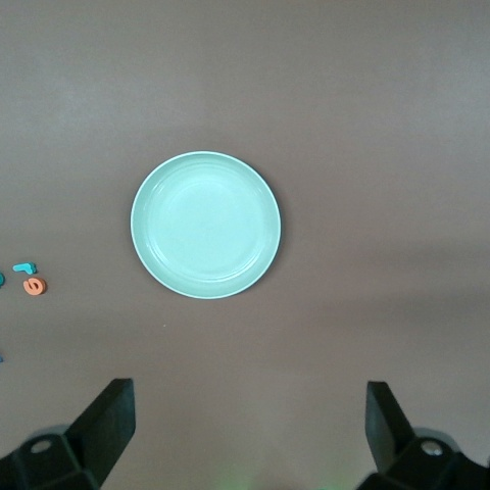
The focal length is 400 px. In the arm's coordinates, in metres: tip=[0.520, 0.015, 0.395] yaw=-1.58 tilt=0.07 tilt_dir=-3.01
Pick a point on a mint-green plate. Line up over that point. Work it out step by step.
Mint-green plate: at (206, 214)
Going straight down, the gripper lands at: (266, 238)
Offset right in the picture ≈ -0.081 m
Offset up in the picture ≈ 0.033 m
Picture right, in the arm's axes = (cos(yaw), sin(yaw)) = (cos(-1.58), sin(-1.58)) = (-0.009, -1.000)
Picture up, in the arm's axes = (-sin(yaw), cos(yaw)) = (1.000, -0.009)
Move = offset right × picture right + offset up × picture up = -0.081 × (-0.009, -1.000) + 0.033 × (1.000, -0.009) = (0.034, 0.081) m
New position = tip + move = (0.520, 0.015) + (0.034, 0.081) = (0.554, 0.096) m
Length of the move = √(0.034² + 0.081²) = 0.088 m
Lined up already (within 0.02 m)? 0.088 ≥ 0.02, so no
